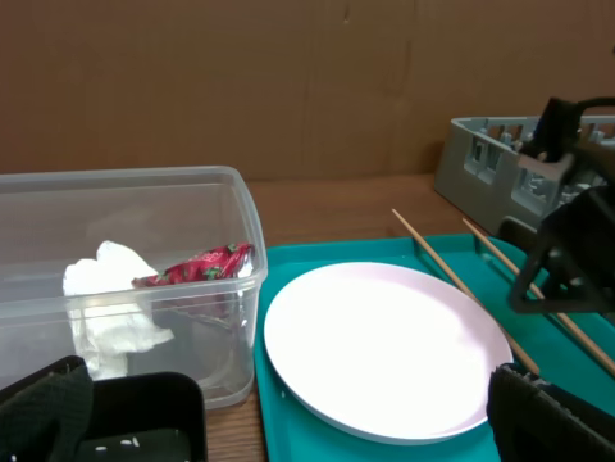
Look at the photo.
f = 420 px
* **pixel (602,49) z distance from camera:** 26 in
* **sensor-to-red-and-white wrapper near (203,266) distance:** 11 in
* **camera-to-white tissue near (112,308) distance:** 9 in
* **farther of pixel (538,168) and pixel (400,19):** pixel (400,19)
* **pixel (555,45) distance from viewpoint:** 25 in
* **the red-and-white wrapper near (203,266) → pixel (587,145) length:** 11 in
